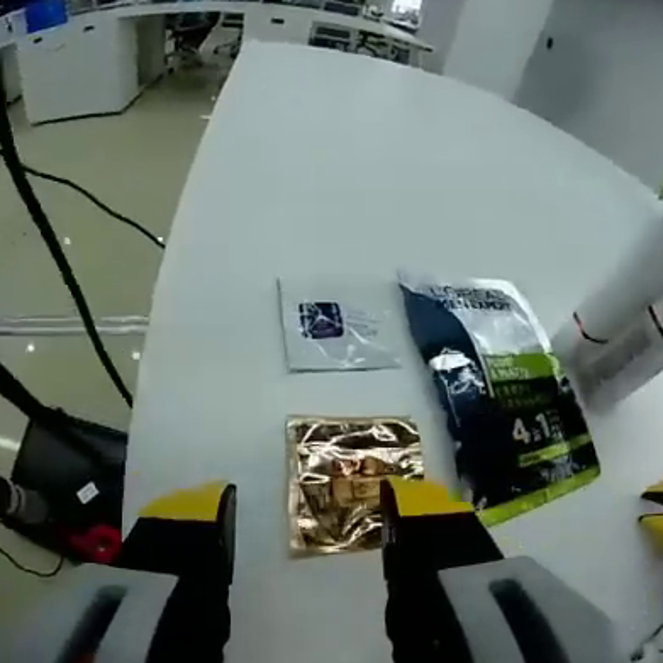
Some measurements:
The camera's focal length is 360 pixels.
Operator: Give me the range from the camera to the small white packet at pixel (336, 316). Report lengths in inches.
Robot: roughly 7.6 in
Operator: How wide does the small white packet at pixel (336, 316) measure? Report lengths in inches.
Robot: roughly 2.3 in
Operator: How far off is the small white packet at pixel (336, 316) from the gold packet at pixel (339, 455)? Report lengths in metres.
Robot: roughly 0.077 m
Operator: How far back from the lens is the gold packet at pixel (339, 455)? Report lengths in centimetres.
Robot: roughly 14.8 cm
